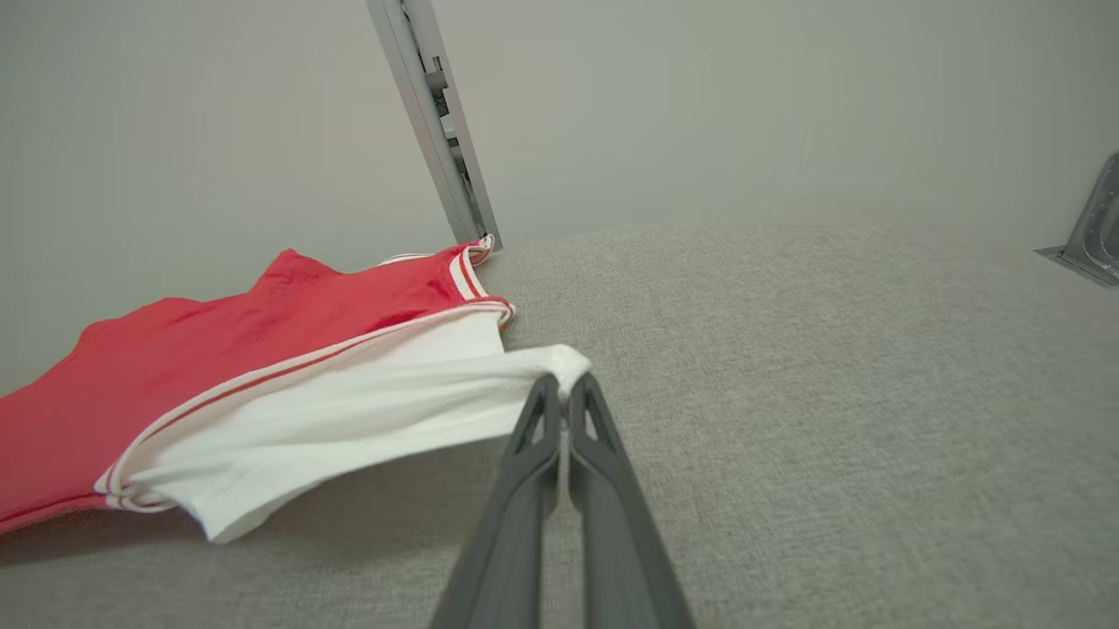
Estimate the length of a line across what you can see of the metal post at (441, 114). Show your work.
True size ≈ 6.9 cm
Edges: (412, 125), (461, 108)
Apparent size = √((461 − 412)² + (125 − 108)²) = 52 px
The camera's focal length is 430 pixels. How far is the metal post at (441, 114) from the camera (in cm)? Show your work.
Distance = focal length × true size / apparent size = 430 × 6.9 / 52 = 57.1 cm
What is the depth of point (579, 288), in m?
0.28
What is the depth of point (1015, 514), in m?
0.13
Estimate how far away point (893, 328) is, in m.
0.21
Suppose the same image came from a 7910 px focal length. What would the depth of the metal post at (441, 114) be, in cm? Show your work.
Distance = focal length × true size / apparent size = 7910 × 6.9 / 52 = 1049.6 cm
